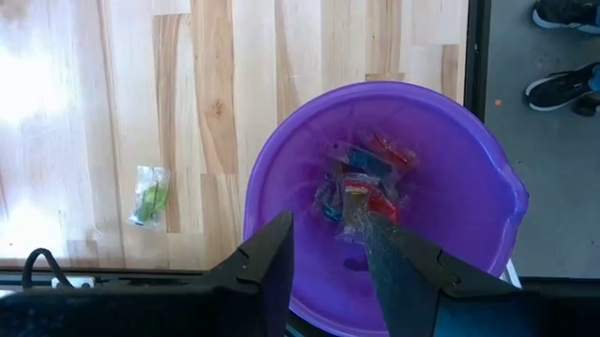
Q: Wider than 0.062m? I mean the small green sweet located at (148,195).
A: Nope
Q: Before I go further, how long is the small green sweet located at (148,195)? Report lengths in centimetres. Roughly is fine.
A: Roughly 7cm
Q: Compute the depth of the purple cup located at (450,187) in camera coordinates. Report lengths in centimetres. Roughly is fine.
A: Roughly 23cm
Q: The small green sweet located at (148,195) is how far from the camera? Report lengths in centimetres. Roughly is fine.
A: Roughly 33cm
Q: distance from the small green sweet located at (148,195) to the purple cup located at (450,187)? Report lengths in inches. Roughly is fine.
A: Roughly 12in
